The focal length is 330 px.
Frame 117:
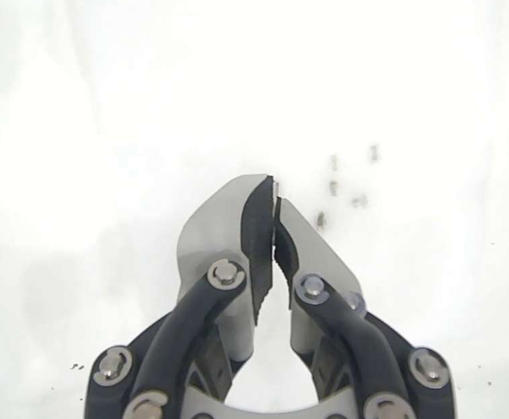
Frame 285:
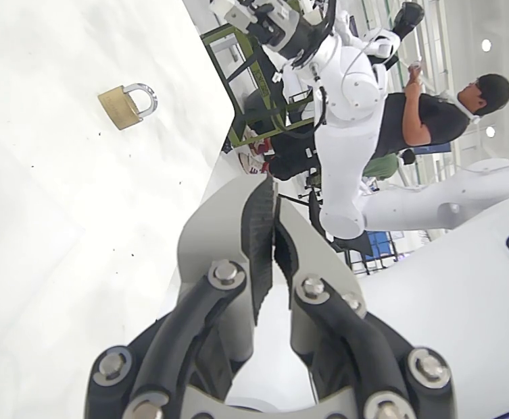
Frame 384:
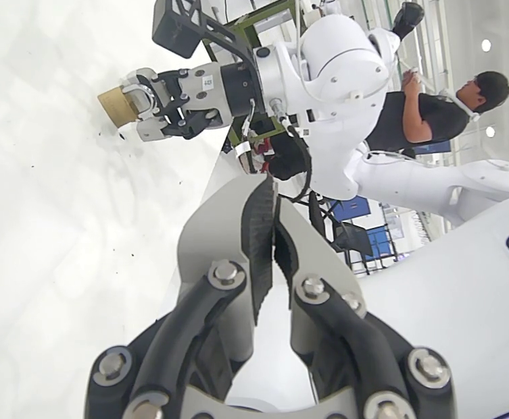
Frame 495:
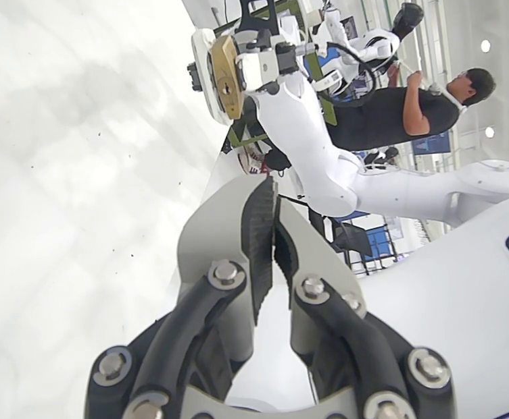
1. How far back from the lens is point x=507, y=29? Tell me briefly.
Somewhere near 150.5 in.
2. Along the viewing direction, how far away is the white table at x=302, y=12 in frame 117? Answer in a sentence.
The camera is 5.6 in from the white table at x=302, y=12 in frame 117.
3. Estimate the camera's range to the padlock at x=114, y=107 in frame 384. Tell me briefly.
Around 14.8 in.
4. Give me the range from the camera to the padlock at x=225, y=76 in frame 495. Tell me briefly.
Looks like 7.6 in.
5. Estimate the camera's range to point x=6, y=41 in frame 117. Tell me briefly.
About 5.1 in.
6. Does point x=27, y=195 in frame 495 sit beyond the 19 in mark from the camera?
No
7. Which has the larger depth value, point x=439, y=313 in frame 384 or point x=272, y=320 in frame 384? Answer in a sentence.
Point x=272, y=320 in frame 384, it's more distant.
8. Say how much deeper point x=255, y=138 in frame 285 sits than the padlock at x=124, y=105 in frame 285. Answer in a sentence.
Depth difference is 66.0 in.
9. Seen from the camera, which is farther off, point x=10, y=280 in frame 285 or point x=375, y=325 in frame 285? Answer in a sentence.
I'd go with point x=10, y=280 in frame 285.
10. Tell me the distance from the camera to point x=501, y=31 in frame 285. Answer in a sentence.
That's 154.8 in.
